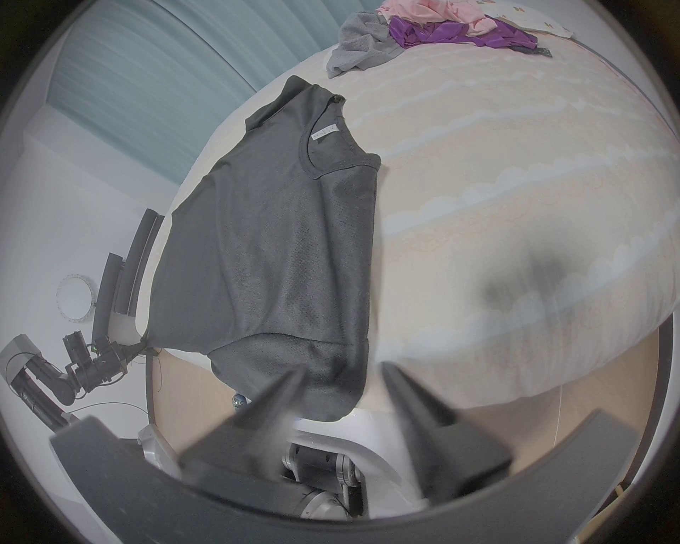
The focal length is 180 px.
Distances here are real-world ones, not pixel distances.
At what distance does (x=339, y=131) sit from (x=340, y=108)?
0.066 metres

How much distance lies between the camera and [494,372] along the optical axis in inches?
2.79

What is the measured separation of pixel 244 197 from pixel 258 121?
20.2 centimetres

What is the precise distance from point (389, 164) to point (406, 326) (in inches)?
4.98

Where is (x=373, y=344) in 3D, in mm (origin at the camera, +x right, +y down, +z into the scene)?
(20, 44, 107)

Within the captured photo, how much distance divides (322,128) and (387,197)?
0.494 ft

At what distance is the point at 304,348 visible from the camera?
13.9 cm

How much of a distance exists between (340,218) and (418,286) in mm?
77

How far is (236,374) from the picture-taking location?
16.9 cm

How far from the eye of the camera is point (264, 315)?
0.171 m

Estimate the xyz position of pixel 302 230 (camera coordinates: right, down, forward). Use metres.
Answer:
(-0.037, -0.039, 0.174)

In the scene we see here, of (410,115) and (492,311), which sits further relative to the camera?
(410,115)

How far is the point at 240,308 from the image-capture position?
191 millimetres

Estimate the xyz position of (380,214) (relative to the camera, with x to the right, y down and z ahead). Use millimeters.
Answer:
(28, -40, 127)

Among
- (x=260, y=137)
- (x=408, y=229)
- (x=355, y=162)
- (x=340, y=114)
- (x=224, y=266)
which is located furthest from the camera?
(x=260, y=137)

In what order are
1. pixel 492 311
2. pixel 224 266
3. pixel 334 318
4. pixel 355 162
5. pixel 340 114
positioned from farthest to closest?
pixel 224 266
pixel 340 114
pixel 355 162
pixel 334 318
pixel 492 311

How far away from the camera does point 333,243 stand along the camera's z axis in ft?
0.485

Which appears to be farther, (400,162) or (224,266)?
(224,266)

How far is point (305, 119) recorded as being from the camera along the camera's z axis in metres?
0.225

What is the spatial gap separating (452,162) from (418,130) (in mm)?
53

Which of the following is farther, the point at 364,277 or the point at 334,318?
the point at 334,318

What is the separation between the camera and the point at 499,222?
0.282 ft

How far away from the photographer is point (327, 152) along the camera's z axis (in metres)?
0.171
